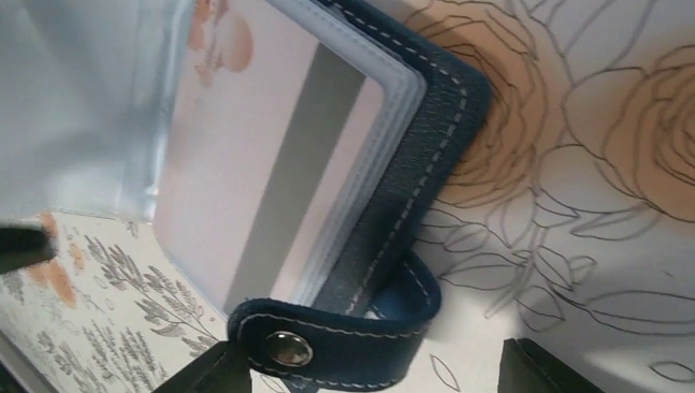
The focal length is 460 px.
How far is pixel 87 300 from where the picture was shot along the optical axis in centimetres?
24.3

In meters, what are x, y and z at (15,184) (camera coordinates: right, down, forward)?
(-0.086, -0.003, 0.124)

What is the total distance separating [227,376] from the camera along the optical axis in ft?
0.276

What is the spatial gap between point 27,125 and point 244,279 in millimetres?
65

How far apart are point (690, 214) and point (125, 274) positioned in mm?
203

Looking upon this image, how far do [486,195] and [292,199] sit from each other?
0.144ft

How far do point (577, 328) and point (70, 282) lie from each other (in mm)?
253

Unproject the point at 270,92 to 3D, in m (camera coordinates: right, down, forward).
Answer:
(-0.017, -0.022, 0.101)

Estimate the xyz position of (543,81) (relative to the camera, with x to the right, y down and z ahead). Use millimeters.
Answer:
(32, -19, 75)

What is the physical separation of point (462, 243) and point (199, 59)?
0.075 metres

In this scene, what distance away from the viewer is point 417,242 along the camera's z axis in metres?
0.100

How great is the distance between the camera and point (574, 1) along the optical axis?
6.9 cm

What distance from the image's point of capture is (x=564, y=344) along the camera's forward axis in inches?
3.37

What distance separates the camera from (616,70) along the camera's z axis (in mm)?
68

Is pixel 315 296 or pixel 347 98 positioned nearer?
pixel 347 98

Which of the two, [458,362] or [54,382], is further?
[54,382]

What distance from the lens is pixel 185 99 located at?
120 millimetres

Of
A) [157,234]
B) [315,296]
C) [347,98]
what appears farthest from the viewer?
[157,234]

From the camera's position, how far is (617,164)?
0.234 feet

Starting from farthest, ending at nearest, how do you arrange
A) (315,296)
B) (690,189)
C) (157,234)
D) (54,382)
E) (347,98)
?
1. (54,382)
2. (157,234)
3. (315,296)
4. (347,98)
5. (690,189)

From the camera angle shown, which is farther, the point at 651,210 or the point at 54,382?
the point at 54,382

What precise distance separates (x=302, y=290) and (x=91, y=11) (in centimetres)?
8.1

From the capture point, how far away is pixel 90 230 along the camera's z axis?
212mm
